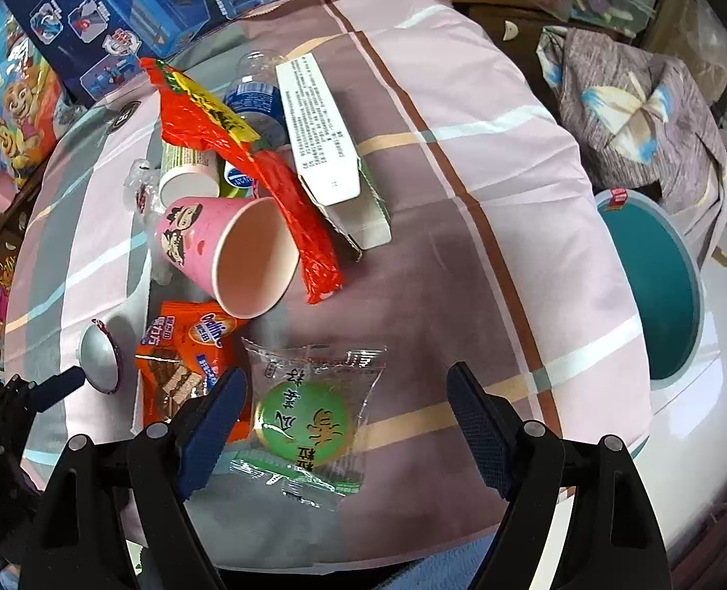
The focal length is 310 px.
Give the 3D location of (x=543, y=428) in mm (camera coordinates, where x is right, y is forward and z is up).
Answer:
(51, 70, -38)

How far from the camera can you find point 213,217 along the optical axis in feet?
0.488

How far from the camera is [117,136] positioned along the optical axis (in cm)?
32.0

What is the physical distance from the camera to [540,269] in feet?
0.583

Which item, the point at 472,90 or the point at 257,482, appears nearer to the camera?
the point at 257,482

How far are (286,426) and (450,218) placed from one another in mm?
165

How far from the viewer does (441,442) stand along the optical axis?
0.160m

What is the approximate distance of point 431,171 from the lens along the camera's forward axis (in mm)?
216

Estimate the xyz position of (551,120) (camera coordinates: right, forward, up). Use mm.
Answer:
(172, 205, 155)

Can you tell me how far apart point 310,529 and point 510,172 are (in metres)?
0.288

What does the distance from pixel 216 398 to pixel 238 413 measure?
0.053 feet

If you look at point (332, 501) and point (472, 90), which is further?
point (472, 90)

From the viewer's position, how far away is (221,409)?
0.087m

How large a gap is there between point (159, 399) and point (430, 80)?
34.9 centimetres

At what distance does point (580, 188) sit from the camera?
0.178 metres

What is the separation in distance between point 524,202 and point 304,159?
0.153 m

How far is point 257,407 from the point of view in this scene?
146 mm

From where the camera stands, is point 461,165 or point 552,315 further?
point 461,165

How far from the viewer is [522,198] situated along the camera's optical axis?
0.632ft

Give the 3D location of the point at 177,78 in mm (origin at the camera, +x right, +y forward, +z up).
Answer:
(-110, 124, 131)

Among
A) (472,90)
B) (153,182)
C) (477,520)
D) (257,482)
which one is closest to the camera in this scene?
(477,520)

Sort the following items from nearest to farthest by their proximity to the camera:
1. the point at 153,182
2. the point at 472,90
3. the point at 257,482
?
the point at 257,482, the point at 153,182, the point at 472,90

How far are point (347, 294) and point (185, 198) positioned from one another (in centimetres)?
13.2
